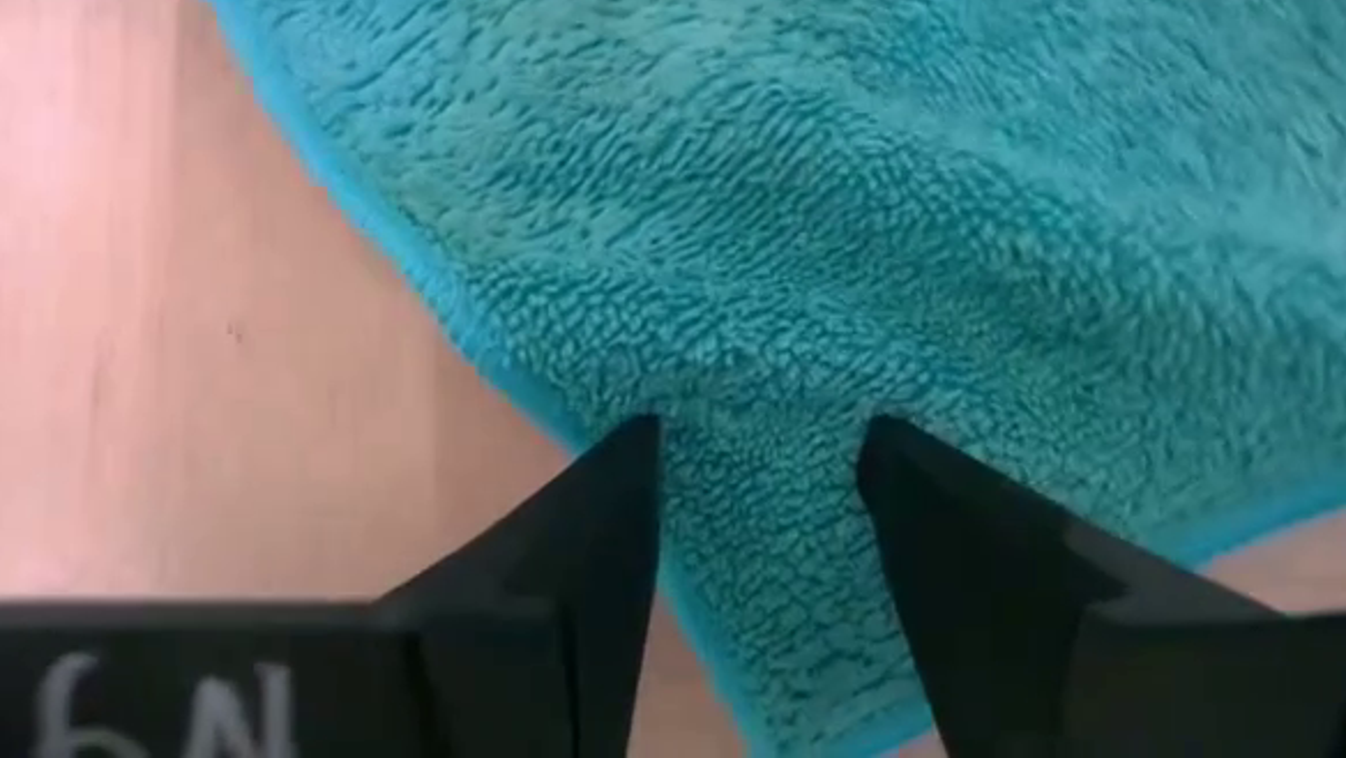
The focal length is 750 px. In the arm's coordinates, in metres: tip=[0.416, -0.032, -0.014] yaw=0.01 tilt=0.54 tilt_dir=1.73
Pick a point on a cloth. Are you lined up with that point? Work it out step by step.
Cloth: at (754, 471)
Spot straight below the gripper: (766, 470)
Gap right in the image ≈ -0.002 m
Gap up in the image ≈ 0.000 m
Image right, in the arm's axes = (cos(yaw), sin(yaw)) = (cos(0.01), sin(0.01)) = (1.000, 0.010)
Image up, in the arm's axes = (-sin(yaw), cos(yaw)) = (-0.010, 1.000)
Move = gap right * image right + gap up * image up = -0.002 * (1.000, 0.010) + 0.000 * (-0.010, 1.000) = (-0.002, 0.000) m
Target = tip + move = (0.416, -0.032) + (-0.002, 0.000) = (0.414, -0.032) m
Length of the move = sqrt((-0.002)^2 + 0.000^2) = 0.002 m
Lined up (within 0.02 m)? 0.002 < 0.02, so yes
